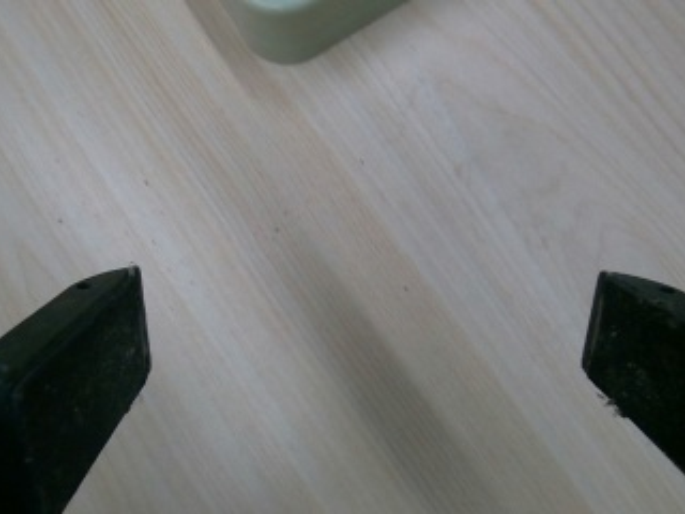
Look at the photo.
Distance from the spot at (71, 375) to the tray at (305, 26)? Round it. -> 15 centimeters
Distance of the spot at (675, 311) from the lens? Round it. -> 7 centimeters
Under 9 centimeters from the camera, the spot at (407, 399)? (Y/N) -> N
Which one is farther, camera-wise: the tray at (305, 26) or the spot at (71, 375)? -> the tray at (305, 26)
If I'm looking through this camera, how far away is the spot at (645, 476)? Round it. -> 17 centimeters
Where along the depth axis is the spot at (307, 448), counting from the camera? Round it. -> 17 centimeters
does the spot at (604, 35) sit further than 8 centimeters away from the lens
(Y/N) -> Y
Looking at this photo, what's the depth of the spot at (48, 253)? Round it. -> 18 centimeters
